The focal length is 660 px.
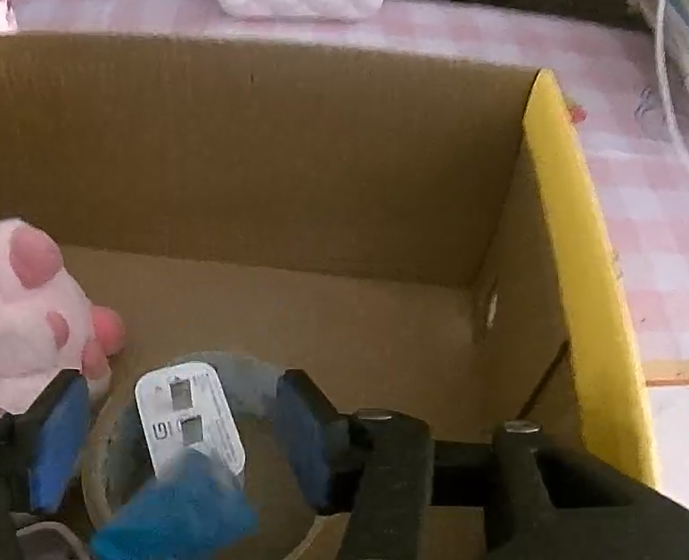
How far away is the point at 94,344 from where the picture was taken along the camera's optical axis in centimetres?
22.8

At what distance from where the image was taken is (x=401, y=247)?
0.296 meters

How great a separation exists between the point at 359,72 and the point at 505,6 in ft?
1.269

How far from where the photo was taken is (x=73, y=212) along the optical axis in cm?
28.7

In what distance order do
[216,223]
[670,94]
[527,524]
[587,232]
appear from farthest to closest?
[670,94] → [216,223] → [587,232] → [527,524]

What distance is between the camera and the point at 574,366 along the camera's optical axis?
17.5 centimetres

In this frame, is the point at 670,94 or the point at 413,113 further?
the point at 670,94

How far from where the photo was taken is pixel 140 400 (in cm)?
20.2

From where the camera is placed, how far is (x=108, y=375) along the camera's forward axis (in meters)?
0.247

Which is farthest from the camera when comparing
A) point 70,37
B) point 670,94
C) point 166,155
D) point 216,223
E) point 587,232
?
point 670,94

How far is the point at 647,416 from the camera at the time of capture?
0.139 metres

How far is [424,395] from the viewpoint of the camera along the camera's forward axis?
0.914ft

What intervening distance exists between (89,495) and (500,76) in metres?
0.199

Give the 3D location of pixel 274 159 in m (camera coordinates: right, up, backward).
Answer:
(-0.027, 0.048, -0.260)

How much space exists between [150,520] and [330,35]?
1.298ft

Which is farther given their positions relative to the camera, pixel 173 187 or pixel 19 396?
pixel 173 187

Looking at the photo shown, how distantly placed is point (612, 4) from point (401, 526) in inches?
23.65

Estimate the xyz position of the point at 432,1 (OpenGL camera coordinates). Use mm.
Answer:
(82, 226, -519)

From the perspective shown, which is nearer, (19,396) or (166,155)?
(19,396)

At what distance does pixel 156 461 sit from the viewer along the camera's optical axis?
188mm

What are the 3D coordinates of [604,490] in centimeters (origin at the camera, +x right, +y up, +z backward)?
(3.6, -2.8, -8.1)

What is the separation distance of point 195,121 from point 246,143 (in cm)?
2.2

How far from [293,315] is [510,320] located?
0.326ft
